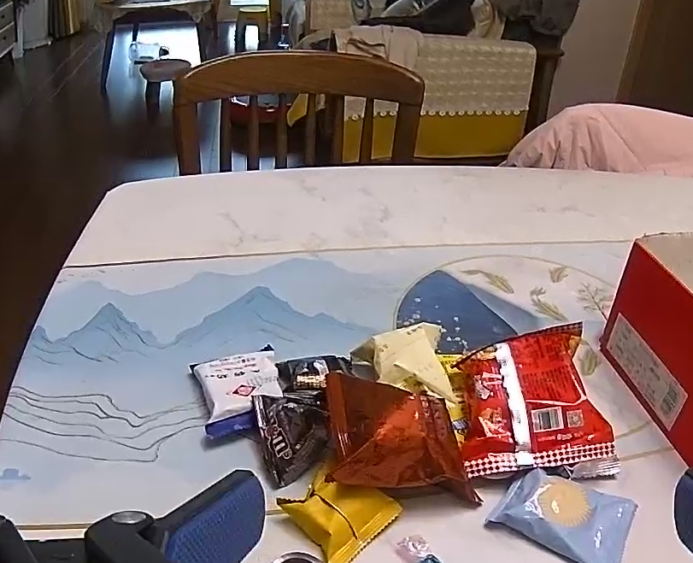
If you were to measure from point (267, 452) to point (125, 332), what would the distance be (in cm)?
18.5

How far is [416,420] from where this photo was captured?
36.7 cm

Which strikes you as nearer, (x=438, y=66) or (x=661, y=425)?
(x=661, y=425)

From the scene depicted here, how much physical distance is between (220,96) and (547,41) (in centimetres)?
151.8

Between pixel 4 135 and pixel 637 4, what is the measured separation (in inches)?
115.45

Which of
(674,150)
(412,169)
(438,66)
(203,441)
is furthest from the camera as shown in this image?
(438,66)

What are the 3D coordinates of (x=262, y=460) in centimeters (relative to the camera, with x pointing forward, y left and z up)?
(40.7, 5.7, -11.5)

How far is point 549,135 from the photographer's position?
1014 mm

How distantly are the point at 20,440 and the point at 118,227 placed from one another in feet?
0.94

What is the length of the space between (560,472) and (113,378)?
331 millimetres

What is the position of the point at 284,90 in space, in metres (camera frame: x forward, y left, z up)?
(1.125, 0.119, 0.343)

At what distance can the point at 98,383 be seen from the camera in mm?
459

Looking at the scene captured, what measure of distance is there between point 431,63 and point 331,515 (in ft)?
6.38

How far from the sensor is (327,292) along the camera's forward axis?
1.849 ft

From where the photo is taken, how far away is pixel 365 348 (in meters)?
0.46

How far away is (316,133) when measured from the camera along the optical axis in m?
2.28

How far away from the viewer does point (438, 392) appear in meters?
0.43

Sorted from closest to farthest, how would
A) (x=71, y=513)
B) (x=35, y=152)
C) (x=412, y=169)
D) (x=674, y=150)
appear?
(x=71, y=513), (x=412, y=169), (x=674, y=150), (x=35, y=152)

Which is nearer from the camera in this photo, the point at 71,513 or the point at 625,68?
the point at 71,513

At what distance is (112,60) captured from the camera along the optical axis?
3.77 metres

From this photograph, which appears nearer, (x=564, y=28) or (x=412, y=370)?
(x=412, y=370)

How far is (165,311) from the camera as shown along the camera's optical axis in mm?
532

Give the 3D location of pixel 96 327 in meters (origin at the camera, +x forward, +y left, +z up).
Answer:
(0.512, 0.213, -0.035)
